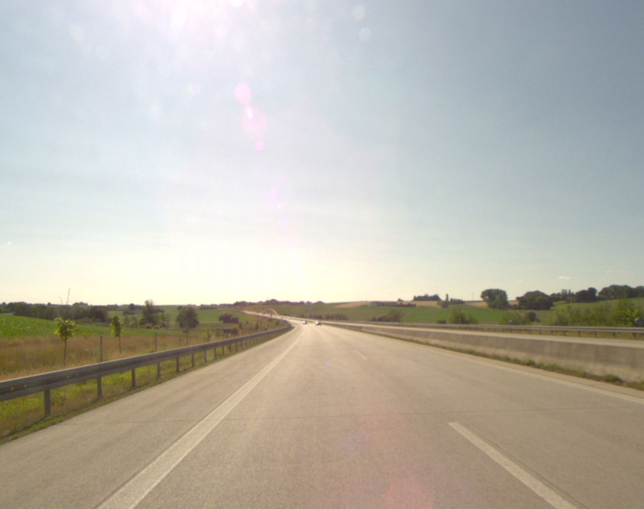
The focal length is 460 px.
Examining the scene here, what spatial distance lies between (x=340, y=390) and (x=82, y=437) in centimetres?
566

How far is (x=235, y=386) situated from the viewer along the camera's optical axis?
12104mm

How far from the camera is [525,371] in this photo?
1320cm

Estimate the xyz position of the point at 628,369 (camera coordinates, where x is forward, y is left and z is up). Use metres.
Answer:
(9.83, -6.62, -2.48)

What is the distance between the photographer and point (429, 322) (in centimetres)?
7779

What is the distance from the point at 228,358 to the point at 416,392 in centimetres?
1340

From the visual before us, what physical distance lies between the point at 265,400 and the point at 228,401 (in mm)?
805

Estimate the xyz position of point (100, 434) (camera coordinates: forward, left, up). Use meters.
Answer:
(6.95, 3.49, -2.82)

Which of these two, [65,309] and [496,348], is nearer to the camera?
[496,348]

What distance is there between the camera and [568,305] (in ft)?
169

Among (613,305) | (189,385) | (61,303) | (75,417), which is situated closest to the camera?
(75,417)

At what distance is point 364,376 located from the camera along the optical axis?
518 inches

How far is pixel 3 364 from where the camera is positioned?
91.4ft

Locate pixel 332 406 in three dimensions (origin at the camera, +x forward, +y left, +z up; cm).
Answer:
(869, -20, -295)

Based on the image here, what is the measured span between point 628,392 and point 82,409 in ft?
36.6

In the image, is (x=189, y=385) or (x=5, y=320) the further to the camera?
(x=5, y=320)

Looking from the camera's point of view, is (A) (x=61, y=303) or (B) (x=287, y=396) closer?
(B) (x=287, y=396)

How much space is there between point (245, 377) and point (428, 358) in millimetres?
7951

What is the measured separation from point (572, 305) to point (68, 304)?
50.1 m

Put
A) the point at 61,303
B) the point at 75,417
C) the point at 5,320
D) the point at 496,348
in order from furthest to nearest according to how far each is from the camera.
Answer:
the point at 5,320 > the point at 61,303 > the point at 496,348 > the point at 75,417

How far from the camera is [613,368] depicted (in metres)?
10.3

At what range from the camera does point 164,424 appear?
296 inches

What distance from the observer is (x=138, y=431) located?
7071mm
